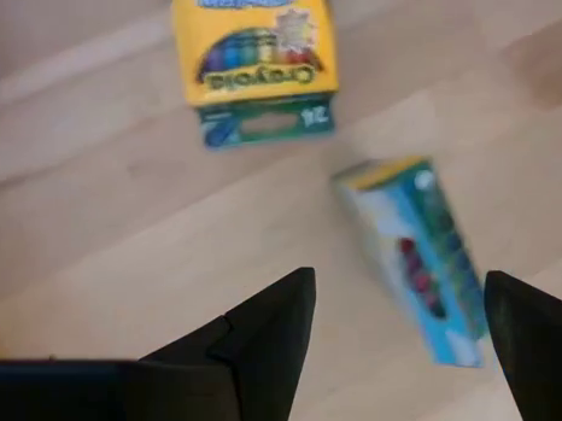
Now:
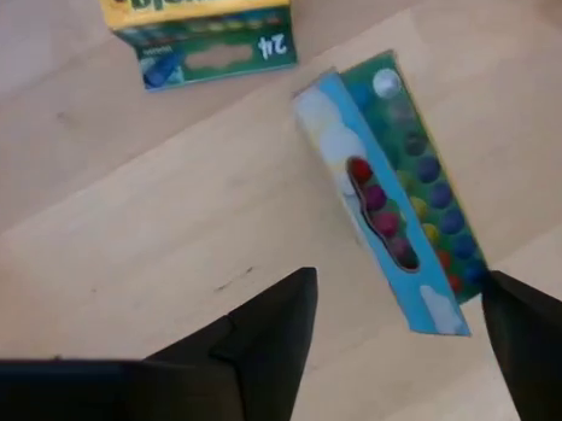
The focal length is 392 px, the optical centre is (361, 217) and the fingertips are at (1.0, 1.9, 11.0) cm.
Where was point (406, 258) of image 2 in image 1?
[436, 309]
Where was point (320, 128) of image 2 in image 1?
[377, 215]
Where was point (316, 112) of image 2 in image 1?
[376, 204]
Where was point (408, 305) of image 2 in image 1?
[437, 345]
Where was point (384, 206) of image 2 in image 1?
[419, 270]
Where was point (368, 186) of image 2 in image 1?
[409, 255]
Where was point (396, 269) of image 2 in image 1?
[428, 317]
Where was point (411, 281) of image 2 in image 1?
[440, 327]
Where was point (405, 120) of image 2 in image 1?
[437, 207]
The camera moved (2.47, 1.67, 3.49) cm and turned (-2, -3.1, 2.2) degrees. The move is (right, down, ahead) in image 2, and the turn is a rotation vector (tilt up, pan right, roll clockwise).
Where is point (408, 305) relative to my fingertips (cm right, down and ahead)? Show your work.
In image 1: (437, 345)
Lens distortion: small
With the camera's turn undone = (437, 345) rotated by (2, 3.1, -2.2) degrees = (463, 328)
Parallax in x = 463 - 408 = 55 px
Pixels from centre = 463 - 361 = 102 px
Depth = (focal length * move right - pixels from centre * move ahead) / parallax = (392 * 2.47 - 102 * 3.49) / 55 = (968.24 - 355.98) / 55 = 612.26 / 55 = 11.1 cm
Right of the camera = (x - centre x) * depth / focal length = (408 - 361) * 11.1 / 392 = 1.3 cm
Down from the camera = (y - centre y) * depth / focal length = (305 - 217) * 11.1 / 392 = 2.5 cm
From the fingertips = (right, down, depth) - fingertips = (1.3, 2.5, 11.1) - (1.0, 1.9, 11.0) = (0.3, 0.6, 0.1) cm
Between the fingers? yes
